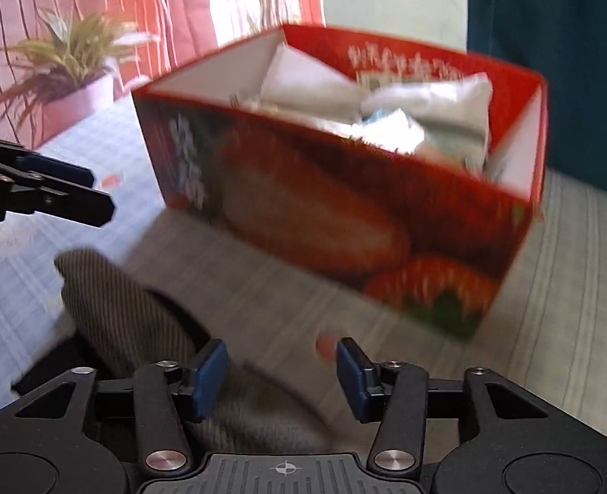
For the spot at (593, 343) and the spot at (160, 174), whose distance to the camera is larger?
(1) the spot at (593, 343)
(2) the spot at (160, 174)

(2) the spot at (160, 174)

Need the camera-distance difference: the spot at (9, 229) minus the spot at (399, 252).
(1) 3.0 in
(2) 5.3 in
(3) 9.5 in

(2) 5.3 in

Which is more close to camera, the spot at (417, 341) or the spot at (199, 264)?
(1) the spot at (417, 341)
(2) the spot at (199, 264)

(1) the spot at (417, 341)

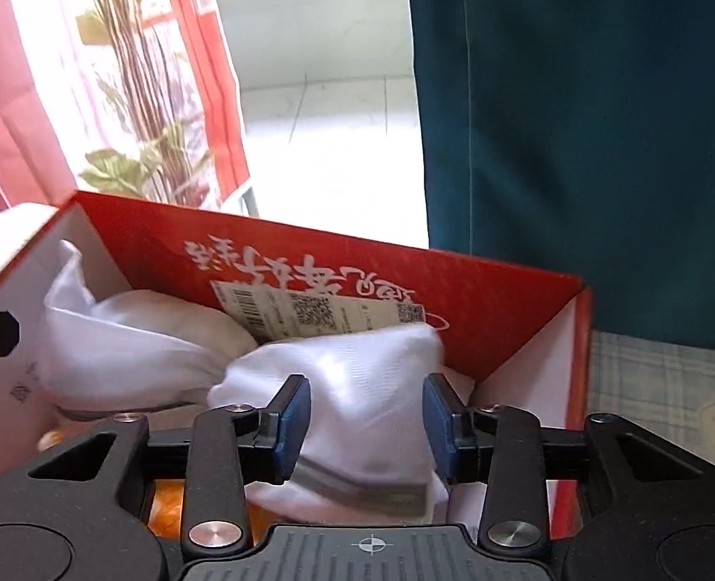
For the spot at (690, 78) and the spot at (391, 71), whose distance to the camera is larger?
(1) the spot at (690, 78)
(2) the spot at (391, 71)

(2) the spot at (391, 71)

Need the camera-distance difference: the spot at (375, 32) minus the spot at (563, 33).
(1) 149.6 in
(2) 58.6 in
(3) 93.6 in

(2) 58.6 in

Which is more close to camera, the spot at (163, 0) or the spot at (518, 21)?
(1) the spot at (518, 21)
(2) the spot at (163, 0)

(1) the spot at (518, 21)

